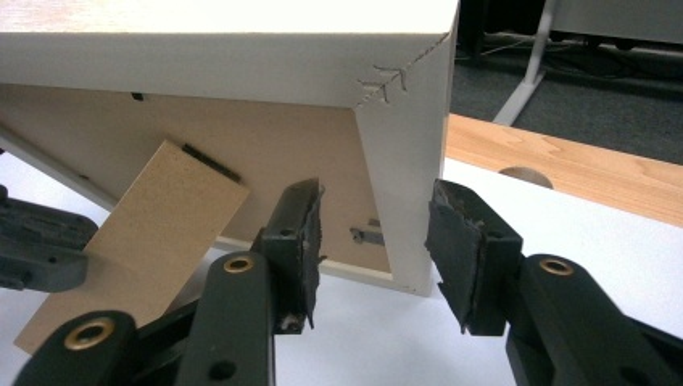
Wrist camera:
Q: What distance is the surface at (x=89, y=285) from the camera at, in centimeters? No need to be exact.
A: 18 cm.
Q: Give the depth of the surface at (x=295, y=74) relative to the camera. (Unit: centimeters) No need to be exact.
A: 9 cm.
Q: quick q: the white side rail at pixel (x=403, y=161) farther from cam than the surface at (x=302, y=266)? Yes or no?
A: Yes.
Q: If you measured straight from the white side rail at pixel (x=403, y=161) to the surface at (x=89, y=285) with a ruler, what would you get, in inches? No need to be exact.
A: 7 in.
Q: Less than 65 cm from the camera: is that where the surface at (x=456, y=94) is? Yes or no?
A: No.
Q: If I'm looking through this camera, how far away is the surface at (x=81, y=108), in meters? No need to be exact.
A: 0.16 m.
